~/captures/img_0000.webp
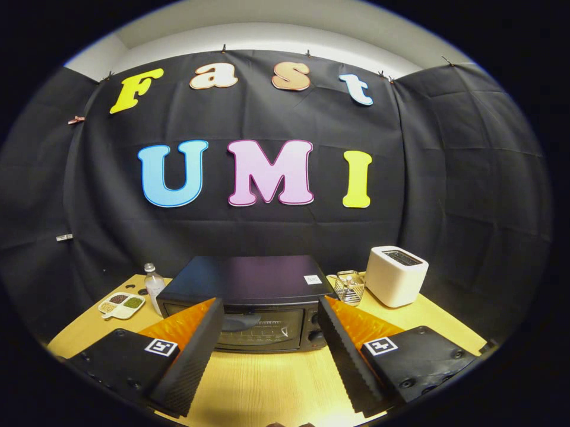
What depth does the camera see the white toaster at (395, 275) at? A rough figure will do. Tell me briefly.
Around 46 cm.
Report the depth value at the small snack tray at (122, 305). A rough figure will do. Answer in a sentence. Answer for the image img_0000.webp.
The depth is 38 cm.
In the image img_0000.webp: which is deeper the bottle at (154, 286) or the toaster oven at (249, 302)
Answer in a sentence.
That's the bottle.
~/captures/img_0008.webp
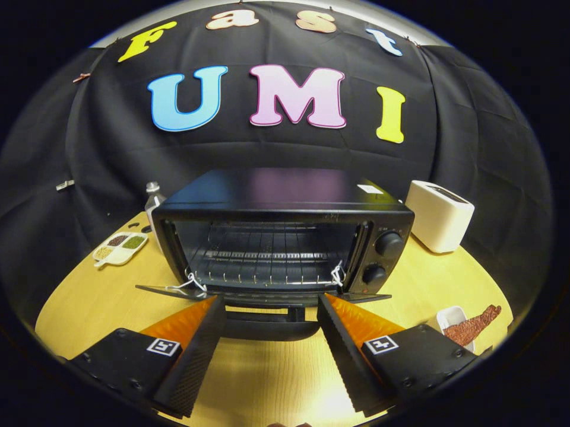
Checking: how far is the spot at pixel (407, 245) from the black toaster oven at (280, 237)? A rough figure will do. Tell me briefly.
About 35 cm apart.
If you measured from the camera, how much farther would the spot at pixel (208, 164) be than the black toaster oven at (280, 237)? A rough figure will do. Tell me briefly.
Roughly 27 cm farther from the camera.
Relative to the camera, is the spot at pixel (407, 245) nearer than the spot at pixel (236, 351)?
no
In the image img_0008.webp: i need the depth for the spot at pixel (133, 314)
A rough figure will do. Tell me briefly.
21 cm from the camera.
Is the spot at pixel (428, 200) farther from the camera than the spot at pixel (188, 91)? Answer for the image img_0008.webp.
no
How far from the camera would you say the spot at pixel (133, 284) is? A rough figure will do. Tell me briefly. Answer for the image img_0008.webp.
Somewhere near 28 cm.
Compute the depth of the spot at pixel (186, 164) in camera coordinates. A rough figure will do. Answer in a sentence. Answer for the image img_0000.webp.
That's 70 cm.
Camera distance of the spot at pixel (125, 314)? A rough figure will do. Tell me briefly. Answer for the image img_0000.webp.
34 cm from the camera.
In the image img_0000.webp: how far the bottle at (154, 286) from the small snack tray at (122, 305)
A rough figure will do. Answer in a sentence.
They're about 21 cm apart.
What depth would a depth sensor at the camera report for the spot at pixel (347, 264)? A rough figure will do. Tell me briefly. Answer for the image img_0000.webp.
Approximately 89 cm.
